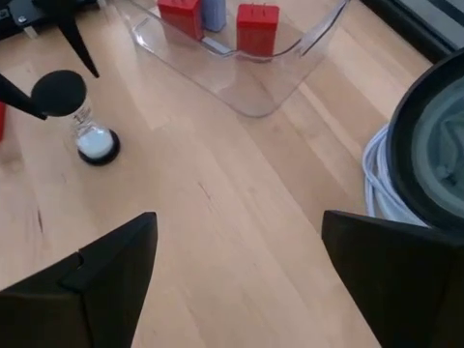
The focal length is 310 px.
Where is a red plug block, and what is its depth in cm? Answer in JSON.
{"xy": [257, 15], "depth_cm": 34.2}
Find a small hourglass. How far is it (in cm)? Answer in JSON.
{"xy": [59, 90], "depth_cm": 26.5}
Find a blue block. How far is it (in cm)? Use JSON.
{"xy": [217, 14], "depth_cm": 39.0}
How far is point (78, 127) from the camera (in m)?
0.30
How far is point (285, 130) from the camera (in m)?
0.35
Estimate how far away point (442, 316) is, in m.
0.06
